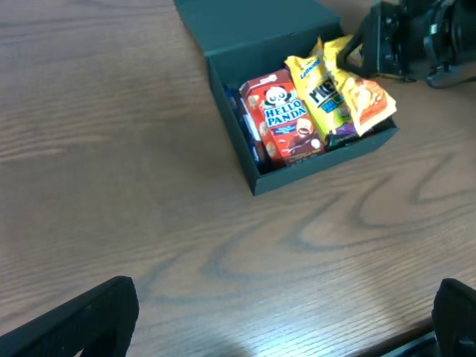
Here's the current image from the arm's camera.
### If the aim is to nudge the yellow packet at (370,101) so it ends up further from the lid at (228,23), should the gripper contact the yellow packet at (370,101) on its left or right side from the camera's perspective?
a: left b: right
a

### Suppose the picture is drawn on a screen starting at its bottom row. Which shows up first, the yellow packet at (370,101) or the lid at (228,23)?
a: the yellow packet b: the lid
a

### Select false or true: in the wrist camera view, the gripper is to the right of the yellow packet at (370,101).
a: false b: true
a

